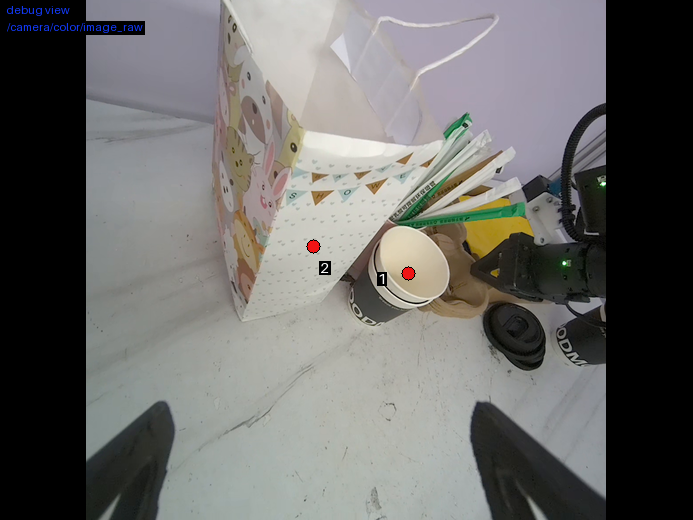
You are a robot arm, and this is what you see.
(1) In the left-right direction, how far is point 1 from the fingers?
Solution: Right 11.1 centimetres.
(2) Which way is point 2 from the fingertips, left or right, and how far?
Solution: Left 0.8 centimetres.
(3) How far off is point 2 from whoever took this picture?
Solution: Approximately 26.7 centimetres.
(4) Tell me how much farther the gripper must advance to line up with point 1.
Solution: Approximately 27.1 centimetres.
